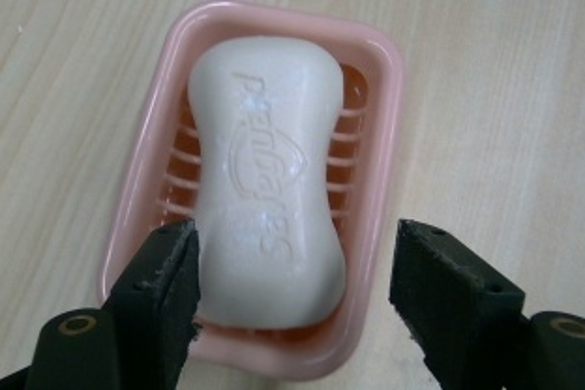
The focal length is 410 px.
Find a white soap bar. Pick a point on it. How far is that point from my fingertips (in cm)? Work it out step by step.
Where the fingertips would meet: pixel (295, 252), depth ≈ 11.4 cm
White soap bar: pixel (265, 79), depth ≈ 12.0 cm
Ahead = object depth - fingertip depth = 12.0 - 11.4 = 0.6 cm
Right of the fingertips ≈ -0.8 cm
Down from the fingertips ≈ -5.1 cm
Total distance = √(ahead² + right² + down²) = √(0.6² + (-0.8)² + (-5.1)²) = 5.2 cm
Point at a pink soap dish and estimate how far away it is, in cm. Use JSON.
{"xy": [300, 353], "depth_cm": 12.4}
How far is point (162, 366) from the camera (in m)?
0.071
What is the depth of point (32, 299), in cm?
15.9
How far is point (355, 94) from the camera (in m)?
0.147
